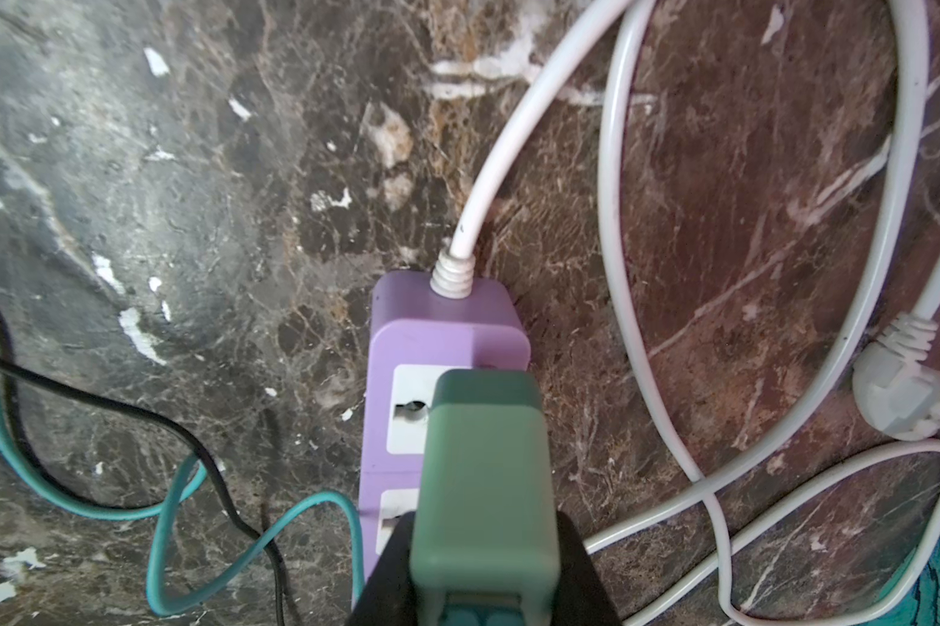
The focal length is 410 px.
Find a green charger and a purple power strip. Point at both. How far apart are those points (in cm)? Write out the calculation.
Green charger: pixel (485, 554), depth ≈ 7.0 cm
Purple power strip: pixel (432, 334), depth ≈ 11.8 cm
Gap across the image ≈ 3.4 cm
Depth gap = 11.8 − 7.0 = 4.8 cm
Distance = √(gap across the image² + depth gap²) = √(3.4² + 4.8²) = 5.9 cm
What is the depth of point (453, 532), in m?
0.07
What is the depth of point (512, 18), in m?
0.11
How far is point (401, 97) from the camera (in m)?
0.12
